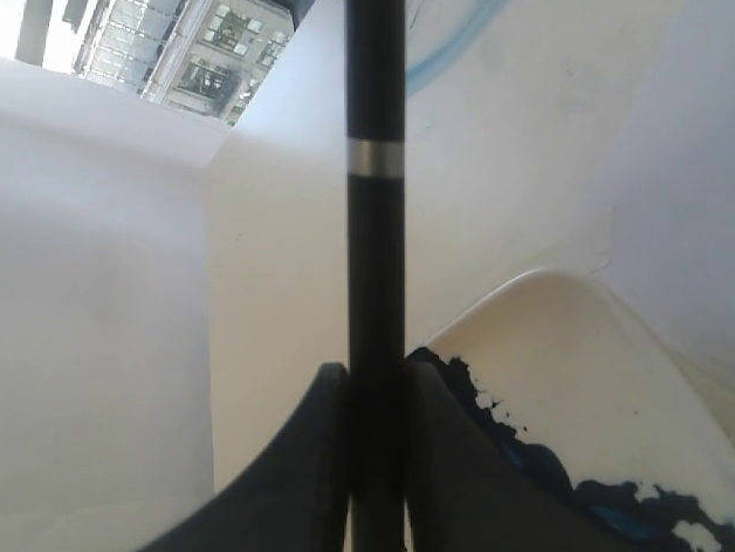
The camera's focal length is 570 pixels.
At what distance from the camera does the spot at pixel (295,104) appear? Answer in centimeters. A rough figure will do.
Approx. 47 cm.
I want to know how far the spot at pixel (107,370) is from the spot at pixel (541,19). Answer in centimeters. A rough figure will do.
Approx. 46 cm.
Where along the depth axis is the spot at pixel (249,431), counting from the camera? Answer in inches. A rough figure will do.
Approx. 17 in.
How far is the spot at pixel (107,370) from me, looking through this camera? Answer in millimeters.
Approx. 526 mm.
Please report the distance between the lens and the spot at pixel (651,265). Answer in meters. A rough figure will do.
Approx. 0.21 m.
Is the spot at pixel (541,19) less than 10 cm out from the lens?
Nope.
